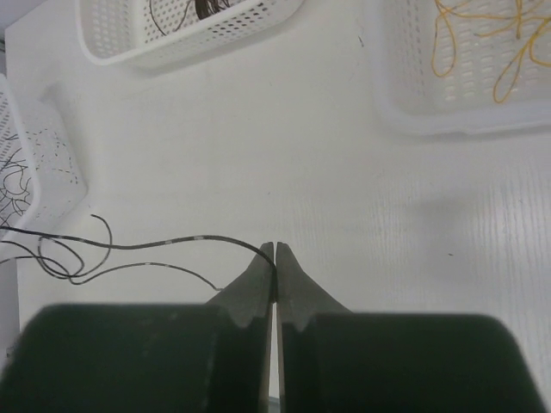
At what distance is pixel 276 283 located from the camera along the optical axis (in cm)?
9.6

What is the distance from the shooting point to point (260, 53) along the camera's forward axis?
1.402ft

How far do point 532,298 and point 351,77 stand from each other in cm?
27.7

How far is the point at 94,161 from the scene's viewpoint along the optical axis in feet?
1.979

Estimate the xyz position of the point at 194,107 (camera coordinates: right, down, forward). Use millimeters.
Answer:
(-119, -149, 484)

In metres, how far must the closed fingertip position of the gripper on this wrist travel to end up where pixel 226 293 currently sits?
0.064

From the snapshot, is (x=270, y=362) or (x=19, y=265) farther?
(x=19, y=265)

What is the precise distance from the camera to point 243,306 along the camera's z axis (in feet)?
0.248

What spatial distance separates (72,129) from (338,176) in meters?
0.539

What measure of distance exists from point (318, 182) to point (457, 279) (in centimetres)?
17.4

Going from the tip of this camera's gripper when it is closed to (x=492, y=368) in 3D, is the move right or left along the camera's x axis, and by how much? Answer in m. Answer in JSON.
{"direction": "right", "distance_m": 0.021}

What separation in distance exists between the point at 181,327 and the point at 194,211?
467 mm

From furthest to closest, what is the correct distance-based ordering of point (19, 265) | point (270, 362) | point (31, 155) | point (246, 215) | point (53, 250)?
point (19, 265)
point (53, 250)
point (31, 155)
point (246, 215)
point (270, 362)

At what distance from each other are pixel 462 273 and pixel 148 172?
17.85 inches

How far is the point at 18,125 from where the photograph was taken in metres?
0.528

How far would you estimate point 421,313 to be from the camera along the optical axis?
1.30 inches

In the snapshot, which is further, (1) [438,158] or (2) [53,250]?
(2) [53,250]

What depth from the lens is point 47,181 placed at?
0.524 meters

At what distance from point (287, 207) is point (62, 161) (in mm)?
433

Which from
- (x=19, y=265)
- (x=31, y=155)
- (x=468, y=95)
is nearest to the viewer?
(x=468, y=95)

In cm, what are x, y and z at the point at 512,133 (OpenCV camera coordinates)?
(21.2, -6.9, 29.8)

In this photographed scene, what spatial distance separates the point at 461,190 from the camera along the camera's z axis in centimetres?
31.9

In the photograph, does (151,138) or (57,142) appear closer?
(151,138)

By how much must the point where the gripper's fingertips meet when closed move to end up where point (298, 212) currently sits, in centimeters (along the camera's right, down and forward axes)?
(2.7, -1.5, 25.5)

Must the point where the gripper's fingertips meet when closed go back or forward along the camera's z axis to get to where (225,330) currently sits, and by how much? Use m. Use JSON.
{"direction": "back", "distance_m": 0.112}

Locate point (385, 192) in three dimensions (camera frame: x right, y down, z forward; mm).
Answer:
(115, -20, 354)

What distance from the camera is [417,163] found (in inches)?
13.31
